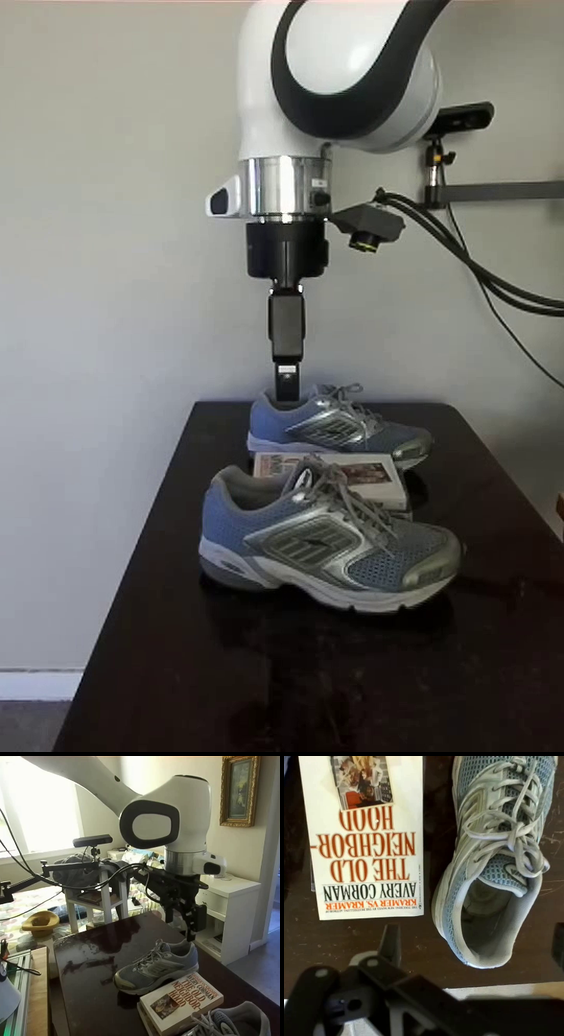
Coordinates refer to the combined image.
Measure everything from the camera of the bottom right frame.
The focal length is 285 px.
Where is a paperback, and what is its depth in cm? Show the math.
Position in the image: (364, 853)
Edges: (309, 837), (422, 837)
Apparent size = 422 - 309 = 113 px
True size: about 10.4 cm
Depth = focal length * true size / apparent size = 285 * 10.4 / 113 = 26.2 cm
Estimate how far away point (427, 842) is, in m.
0.320
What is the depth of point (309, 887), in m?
0.325
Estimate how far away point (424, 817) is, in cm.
31.1
